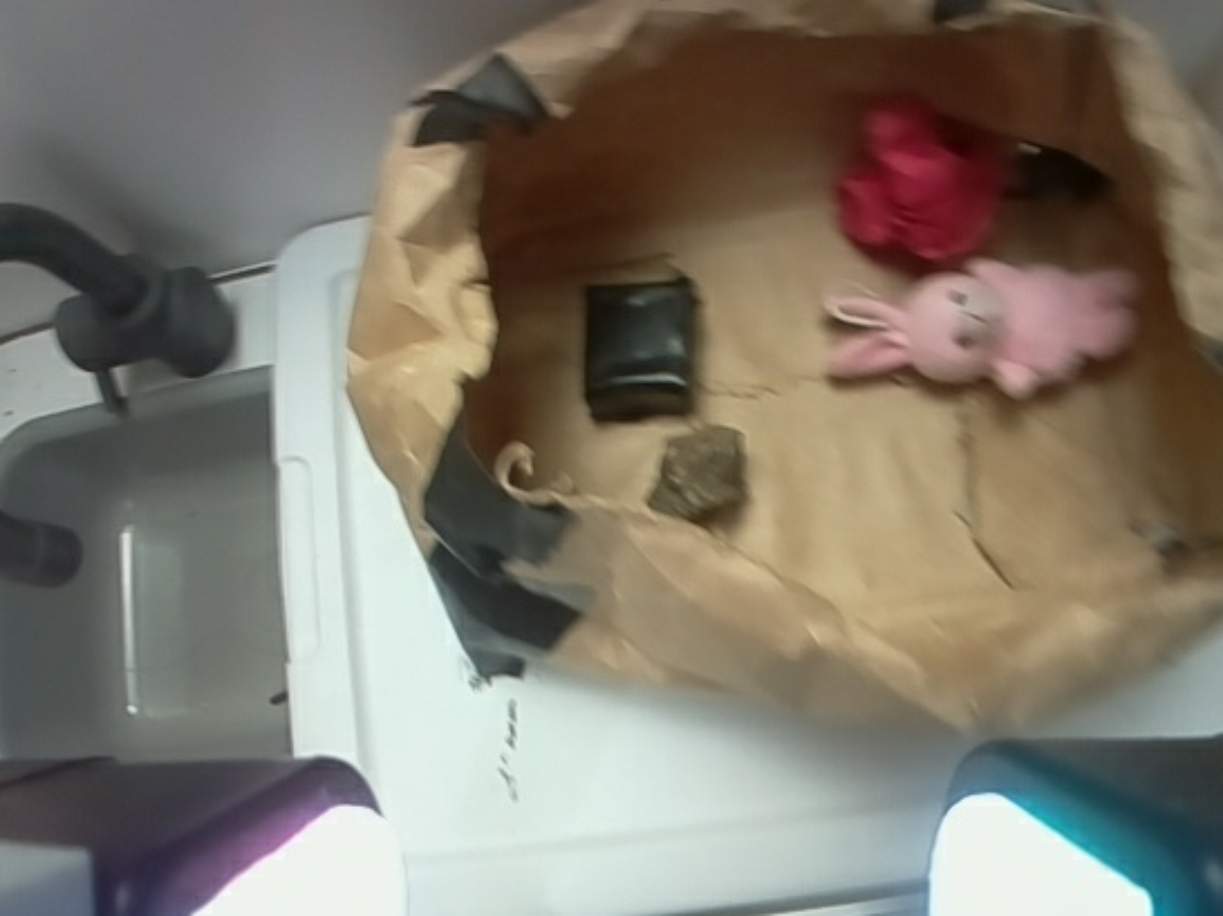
the black box located at (x=641, y=346) width: 0.042 m
the white table located at (x=702, y=771) depth estimate: 0.268 m
estimated 3D distance, the black box located at (x=641, y=346) to the rock located at (x=697, y=471): 0.053 m
